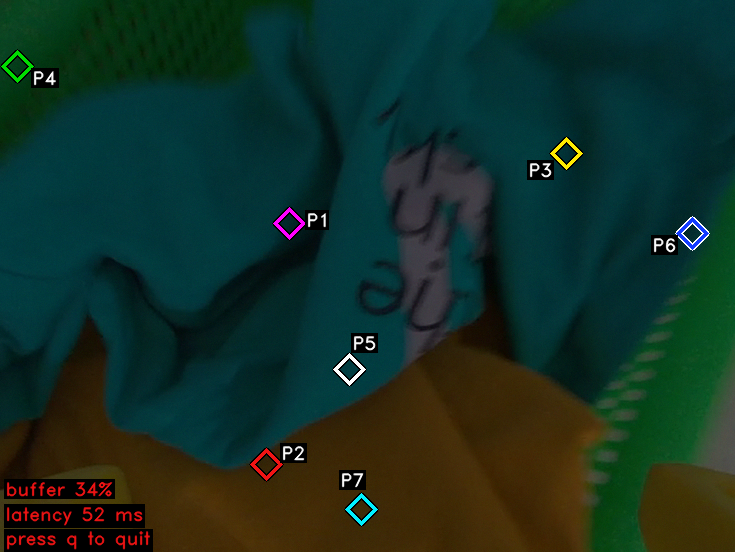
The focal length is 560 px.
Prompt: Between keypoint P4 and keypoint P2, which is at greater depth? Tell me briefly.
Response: Looks like keypoint P4.

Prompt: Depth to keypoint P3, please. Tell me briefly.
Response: Maybe 21.0 cm.

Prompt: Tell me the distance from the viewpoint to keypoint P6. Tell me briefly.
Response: About 18.9 cm.

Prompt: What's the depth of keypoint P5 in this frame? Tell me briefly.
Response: Looks like 14.3 cm.

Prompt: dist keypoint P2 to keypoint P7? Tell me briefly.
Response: About 2.9 cm apart.

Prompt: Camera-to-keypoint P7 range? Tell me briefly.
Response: 15.0 cm or so.

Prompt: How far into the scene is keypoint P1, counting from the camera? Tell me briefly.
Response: Approximately 15.7 cm.

